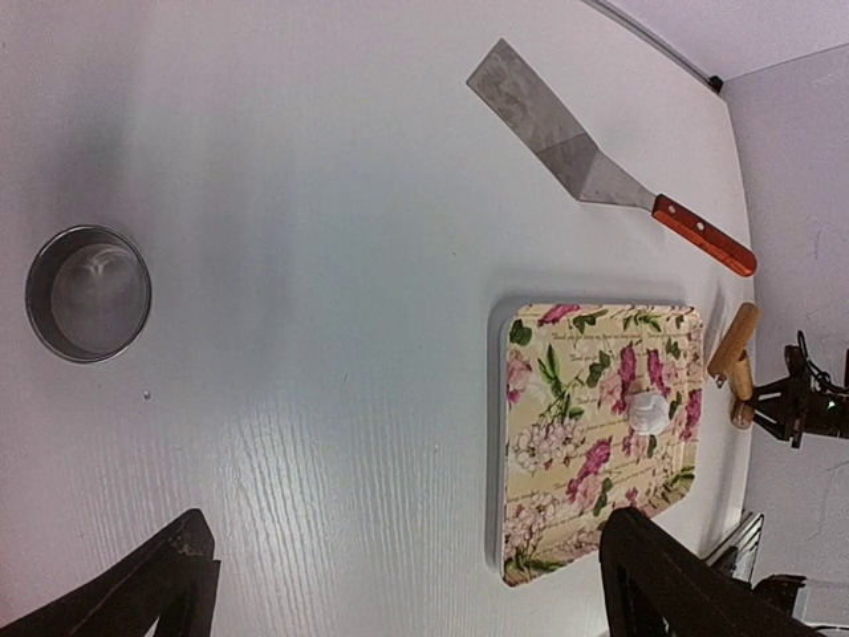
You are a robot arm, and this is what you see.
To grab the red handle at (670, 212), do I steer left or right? right
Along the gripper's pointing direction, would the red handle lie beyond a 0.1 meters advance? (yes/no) Yes
